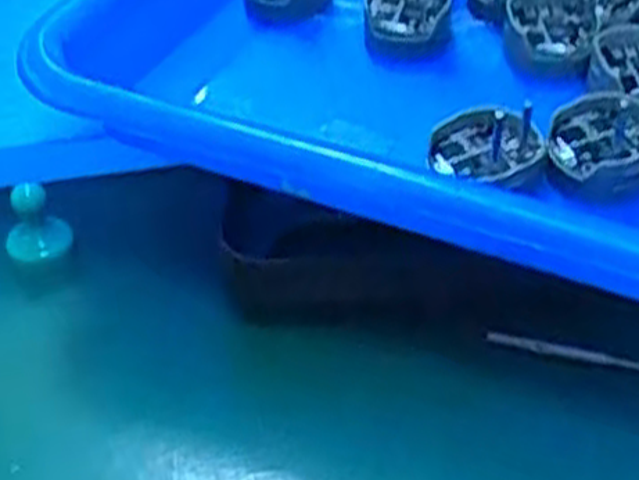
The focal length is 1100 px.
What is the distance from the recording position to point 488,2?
1.053ft

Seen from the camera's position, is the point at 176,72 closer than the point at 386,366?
No

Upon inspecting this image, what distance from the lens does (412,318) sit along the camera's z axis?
28.0cm

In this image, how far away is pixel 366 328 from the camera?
28.1cm

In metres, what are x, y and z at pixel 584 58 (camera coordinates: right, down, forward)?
(0.071, -0.049, 0.296)

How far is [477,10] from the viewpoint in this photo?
0.324 m

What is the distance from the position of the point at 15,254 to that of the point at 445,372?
0.123m

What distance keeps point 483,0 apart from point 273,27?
0.063 m

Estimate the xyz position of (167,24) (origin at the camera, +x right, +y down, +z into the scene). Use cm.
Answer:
(-4.4, -6.2, 31.5)

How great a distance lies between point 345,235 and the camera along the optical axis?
0.917 ft

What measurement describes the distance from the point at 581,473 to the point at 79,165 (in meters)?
0.164

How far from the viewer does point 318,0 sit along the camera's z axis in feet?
1.107

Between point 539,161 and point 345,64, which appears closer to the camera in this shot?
point 539,161

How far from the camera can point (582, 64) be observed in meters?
0.295

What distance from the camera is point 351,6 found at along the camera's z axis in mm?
338

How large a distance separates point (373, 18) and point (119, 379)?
4.89 inches

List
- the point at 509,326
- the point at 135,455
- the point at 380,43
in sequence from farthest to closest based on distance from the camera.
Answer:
the point at 380,43 → the point at 509,326 → the point at 135,455

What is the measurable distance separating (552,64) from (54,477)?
16.7cm

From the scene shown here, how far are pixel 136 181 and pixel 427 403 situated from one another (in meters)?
0.121

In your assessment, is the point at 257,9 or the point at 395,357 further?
the point at 257,9

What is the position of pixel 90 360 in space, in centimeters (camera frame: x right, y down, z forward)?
(-5.7, 3.0, 27.3)

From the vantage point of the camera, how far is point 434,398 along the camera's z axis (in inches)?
10.68

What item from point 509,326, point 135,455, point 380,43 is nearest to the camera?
point 135,455
